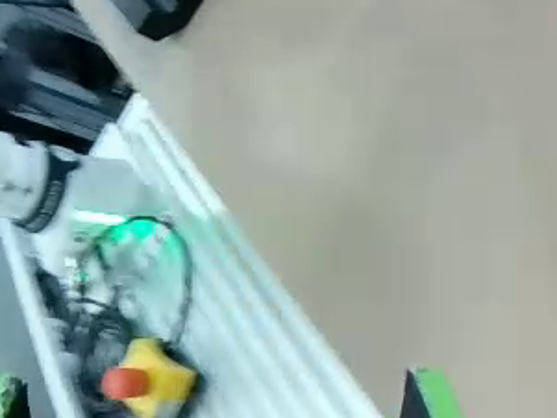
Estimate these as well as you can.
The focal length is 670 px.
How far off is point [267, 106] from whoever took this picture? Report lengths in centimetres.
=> 58 centimetres.
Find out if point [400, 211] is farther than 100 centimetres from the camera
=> No.
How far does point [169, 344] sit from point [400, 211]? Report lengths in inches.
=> 18 inches.
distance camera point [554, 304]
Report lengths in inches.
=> 14 inches.
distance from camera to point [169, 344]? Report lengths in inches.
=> 32 inches.
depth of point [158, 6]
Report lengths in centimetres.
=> 69 centimetres.
